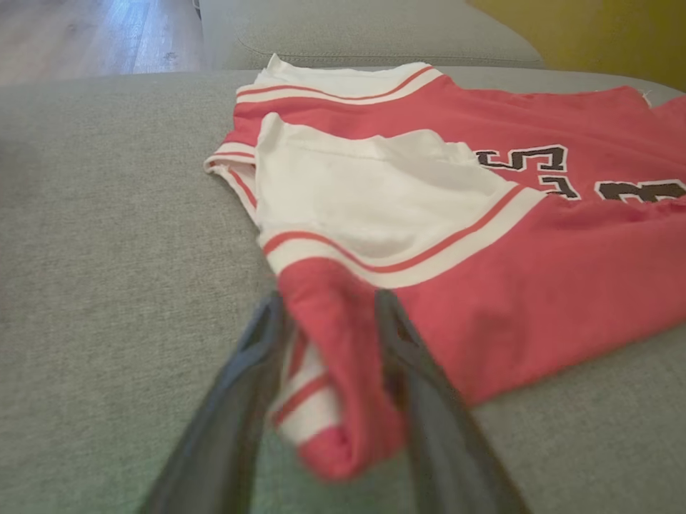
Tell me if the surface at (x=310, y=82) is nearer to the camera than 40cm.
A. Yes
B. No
A

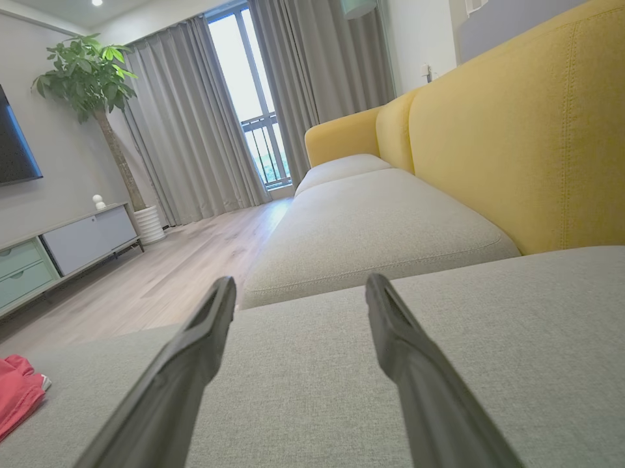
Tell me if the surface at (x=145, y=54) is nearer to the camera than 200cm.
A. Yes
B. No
B

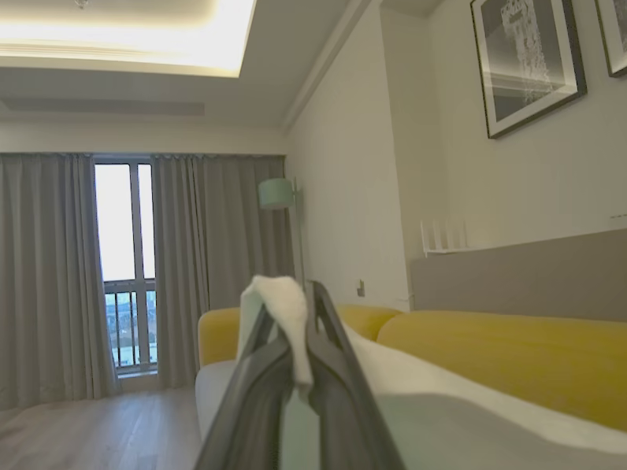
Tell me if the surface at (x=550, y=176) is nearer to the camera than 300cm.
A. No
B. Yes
B

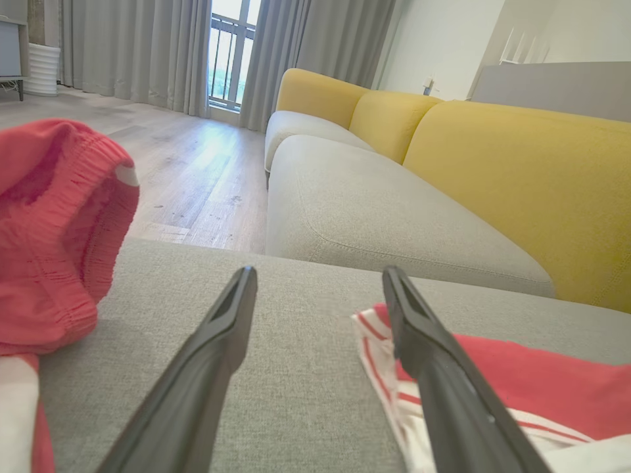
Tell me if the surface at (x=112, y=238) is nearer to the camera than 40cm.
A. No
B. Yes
B

